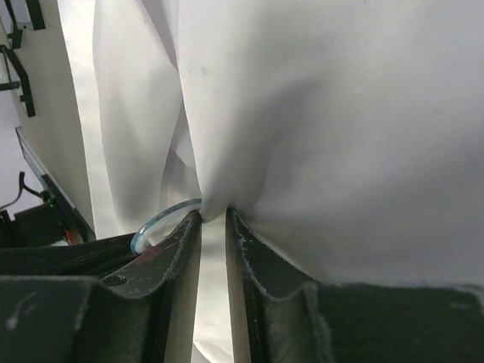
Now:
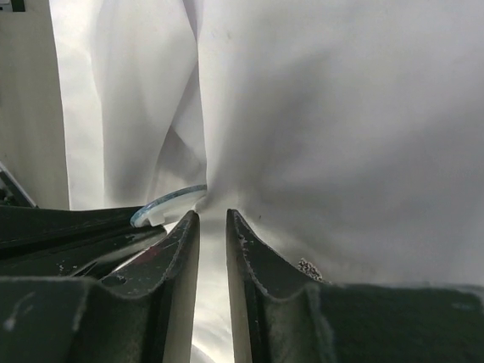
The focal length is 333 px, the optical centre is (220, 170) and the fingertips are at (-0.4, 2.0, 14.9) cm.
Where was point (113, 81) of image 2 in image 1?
[106, 114]
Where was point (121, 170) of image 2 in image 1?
[126, 190]
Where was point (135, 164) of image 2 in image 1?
[138, 184]
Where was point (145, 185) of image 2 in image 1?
[151, 203]
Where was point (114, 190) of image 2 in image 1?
[122, 208]
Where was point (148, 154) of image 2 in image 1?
[151, 175]
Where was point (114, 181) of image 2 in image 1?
[120, 199]
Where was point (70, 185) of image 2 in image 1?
[93, 200]
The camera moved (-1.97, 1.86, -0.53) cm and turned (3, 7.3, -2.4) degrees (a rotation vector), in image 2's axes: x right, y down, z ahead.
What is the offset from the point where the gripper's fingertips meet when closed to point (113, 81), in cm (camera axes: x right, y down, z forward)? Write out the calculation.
Match in image 1: (106, 114)
Lens distortion: small
Without the rotation = (106, 114) rotated by (-3, -7.3, 2.4) degrees = (60, 123)
Parallax in x = 60 - 113 = -53 px
Pixels from centre = 60 - 220 = -160 px
Depth = (focal length * move right - pixels from centre * move ahead) / parallax = (333 * (-1.97) - (-160) * (-0.53)) / (-53) = (-656.01 - 84.8) / (-53) = -740.81 / (-53) = 14.0 cm
Right of the camera = (x - centre x) * depth / focal length = (113 - 220) * 14.0 / 333 = -4.5 cm
Down from the camera = (y - centre y) * depth / focal length = (81 - 170) * 14.0 / 333 = -3.7 cm
From the fingertips = (right, down, depth) - fingertips = (-4.5, -3.7, 14.0) - (-0.4, 2.0, 14.9) = (-4.1, -5.7, -0.9) cm
Between the fingers? no
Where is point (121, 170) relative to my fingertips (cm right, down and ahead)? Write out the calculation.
Match in image 1: (126, 190)
Lens distortion: small
Without the rotation = (126, 190) rotated by (-3, -7.3, 2.4) degrees = (76, 204)
Parallax in x = 76 - 121 = -45 px
Pixels from centre = 76 - 220 = -144 px
Depth = (focal length * move right - pixels from centre * move ahead) / parallax = (333 * (-1.97) - (-144) * (-0.53)) / (-45) = (-656.01 - 76.32) / (-45) = -732.33 / (-45) = 16.3 cm
Right of the camera = (x - centre x) * depth / focal length = (121 - 220) * 16.3 / 333 = -4.8 cm
Down from the camera = (y - centre y) * depth / focal length = (170 - 170) * 16.3 / 333 = 0.0 cm
From the fingertips = (right, down, depth) - fingertips = (-4.8, 0.0, 16.3) - (-0.4, 2.0, 14.9) = (-4.4, -2.0, 1.4) cm
Between the fingers? no
